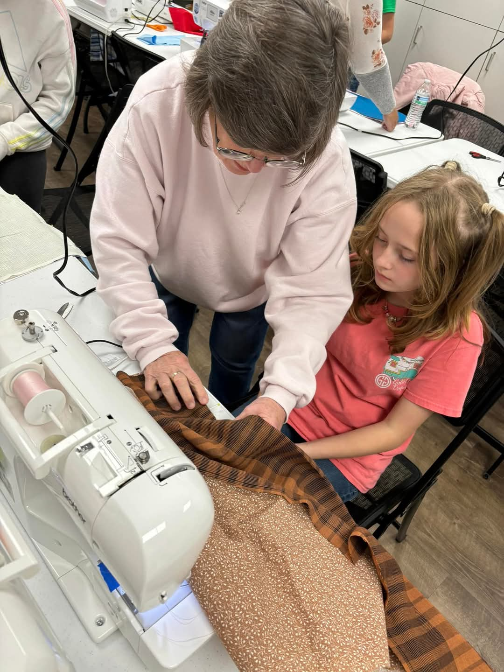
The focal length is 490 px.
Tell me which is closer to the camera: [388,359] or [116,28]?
[388,359]

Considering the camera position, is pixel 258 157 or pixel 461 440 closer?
pixel 258 157

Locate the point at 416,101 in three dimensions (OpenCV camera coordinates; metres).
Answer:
(0.79, -1.12, 2.33)

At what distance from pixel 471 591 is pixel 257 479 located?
1.32 meters

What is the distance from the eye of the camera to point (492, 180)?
212cm

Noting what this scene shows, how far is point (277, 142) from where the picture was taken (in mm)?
633

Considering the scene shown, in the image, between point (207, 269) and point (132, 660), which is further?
point (207, 269)

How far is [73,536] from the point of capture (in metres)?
0.62

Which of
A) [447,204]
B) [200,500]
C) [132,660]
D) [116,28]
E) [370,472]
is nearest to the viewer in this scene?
[200,500]

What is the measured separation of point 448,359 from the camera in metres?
1.08

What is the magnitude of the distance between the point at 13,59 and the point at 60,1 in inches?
9.4

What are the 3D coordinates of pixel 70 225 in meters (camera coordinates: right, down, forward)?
(-0.70, -0.43, 1.89)

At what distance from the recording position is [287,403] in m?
0.92

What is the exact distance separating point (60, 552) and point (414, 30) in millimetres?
4682

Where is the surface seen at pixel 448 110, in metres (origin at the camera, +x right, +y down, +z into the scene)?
(1.02, -1.17, 2.54)

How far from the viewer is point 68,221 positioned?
6.29 feet

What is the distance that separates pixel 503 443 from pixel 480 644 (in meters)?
0.92

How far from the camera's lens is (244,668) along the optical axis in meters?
0.60

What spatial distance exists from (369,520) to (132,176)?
0.96m

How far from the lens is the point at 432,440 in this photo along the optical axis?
7.00 feet

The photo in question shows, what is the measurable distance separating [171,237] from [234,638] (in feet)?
2.53

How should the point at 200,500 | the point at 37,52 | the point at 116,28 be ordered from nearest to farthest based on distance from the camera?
the point at 200,500, the point at 37,52, the point at 116,28

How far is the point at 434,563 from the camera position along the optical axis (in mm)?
1722
